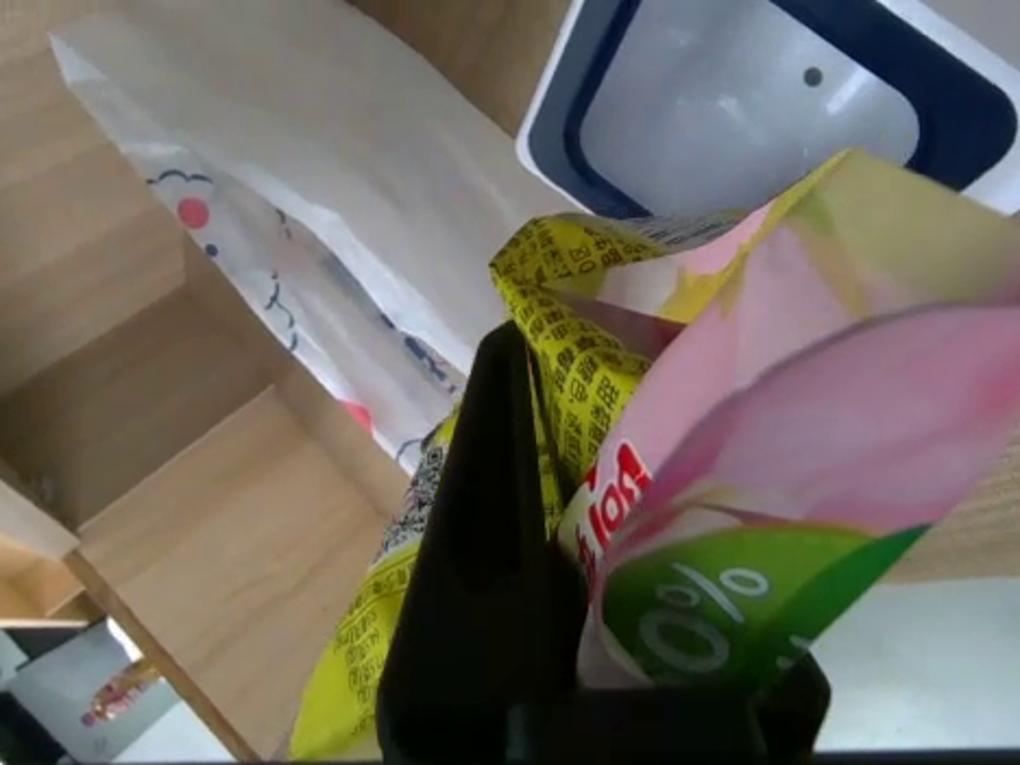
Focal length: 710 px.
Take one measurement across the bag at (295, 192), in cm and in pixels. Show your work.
Real size ≈ 13.3 cm
Edge pixels: (219, 265), (428, 67)
Apparent size = √((428 − 219)² + (265 − 67)²) = 288 px
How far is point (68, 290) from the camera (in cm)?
58.7
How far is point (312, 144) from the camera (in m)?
0.273
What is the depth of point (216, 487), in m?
0.715
